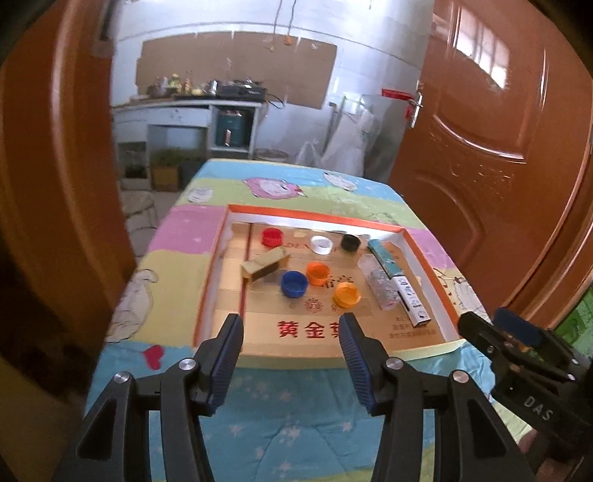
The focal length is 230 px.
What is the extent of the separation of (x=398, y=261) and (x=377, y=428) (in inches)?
10.16

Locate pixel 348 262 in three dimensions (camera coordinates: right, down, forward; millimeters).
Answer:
(73, 30, 322)

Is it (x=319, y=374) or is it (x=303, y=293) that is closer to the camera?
(x=319, y=374)

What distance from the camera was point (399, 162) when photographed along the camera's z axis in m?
1.011

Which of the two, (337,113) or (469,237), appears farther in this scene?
(337,113)

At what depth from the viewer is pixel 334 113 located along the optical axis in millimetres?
1845

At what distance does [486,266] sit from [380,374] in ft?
2.261

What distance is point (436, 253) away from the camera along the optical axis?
412mm

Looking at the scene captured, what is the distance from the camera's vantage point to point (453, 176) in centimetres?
67.1

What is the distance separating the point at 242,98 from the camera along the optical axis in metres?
1.318

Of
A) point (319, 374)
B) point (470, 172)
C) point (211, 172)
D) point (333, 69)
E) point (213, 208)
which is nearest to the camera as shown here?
point (319, 374)

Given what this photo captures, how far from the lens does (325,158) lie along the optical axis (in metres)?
1.571

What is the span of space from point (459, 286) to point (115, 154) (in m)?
2.259

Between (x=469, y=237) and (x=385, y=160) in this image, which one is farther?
(x=385, y=160)

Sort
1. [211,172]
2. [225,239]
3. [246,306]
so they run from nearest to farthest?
[246,306] < [225,239] < [211,172]

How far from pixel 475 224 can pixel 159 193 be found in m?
1.996

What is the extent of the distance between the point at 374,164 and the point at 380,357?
1.706 meters

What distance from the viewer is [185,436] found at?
4.0 cm

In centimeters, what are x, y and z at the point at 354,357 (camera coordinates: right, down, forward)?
(2.5, 4.9, 8.8)

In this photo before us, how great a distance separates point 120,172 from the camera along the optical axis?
1544 millimetres

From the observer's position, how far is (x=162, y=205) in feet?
4.950

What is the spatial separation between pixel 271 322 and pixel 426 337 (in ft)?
0.625

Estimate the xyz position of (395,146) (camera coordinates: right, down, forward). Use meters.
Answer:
(0.690, -0.666, 1.437)
